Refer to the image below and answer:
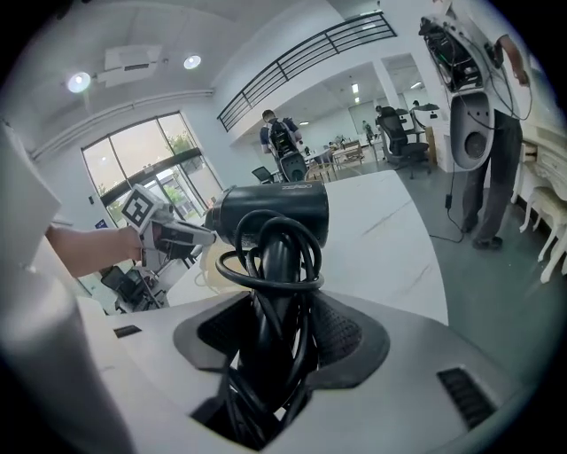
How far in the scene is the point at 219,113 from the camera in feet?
13.72

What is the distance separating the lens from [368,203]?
0.33 m

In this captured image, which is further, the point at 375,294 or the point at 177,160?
the point at 177,160

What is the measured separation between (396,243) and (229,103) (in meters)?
6.01

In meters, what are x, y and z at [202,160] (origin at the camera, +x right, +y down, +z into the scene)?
(-2.893, -2.358, 4.256)

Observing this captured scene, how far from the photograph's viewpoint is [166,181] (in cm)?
341.1

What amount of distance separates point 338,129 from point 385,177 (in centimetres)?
689.5

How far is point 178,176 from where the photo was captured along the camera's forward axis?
3.71 m

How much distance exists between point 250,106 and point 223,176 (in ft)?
8.61

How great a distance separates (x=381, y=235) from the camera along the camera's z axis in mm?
225

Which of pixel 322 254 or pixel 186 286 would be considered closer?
pixel 322 254

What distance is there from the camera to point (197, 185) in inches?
162.90

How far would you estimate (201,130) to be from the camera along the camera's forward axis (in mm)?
3877

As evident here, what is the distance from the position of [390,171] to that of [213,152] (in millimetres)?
5406

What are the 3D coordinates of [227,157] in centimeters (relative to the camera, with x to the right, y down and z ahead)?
(-208.9, -259.2, 470.1)

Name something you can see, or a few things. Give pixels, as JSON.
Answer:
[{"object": "hair dryer", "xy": [270, 213]}]

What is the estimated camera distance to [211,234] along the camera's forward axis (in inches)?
10.13
